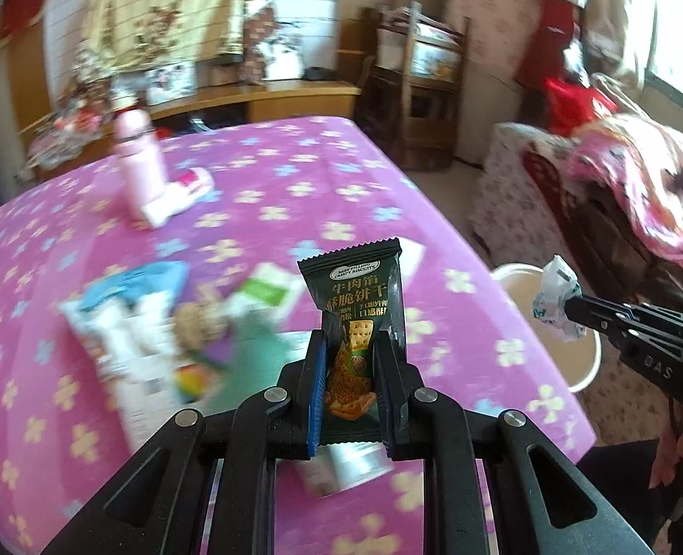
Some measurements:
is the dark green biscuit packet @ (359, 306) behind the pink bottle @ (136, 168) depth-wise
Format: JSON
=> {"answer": false}
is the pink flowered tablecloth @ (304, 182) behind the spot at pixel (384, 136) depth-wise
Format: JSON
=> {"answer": false}
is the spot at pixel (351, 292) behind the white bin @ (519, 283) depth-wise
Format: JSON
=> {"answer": false}
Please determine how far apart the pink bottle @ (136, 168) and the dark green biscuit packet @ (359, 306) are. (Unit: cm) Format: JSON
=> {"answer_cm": 39.3}
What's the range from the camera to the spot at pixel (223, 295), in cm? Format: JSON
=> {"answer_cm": 29.8}
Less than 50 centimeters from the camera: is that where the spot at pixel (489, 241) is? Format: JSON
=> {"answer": false}
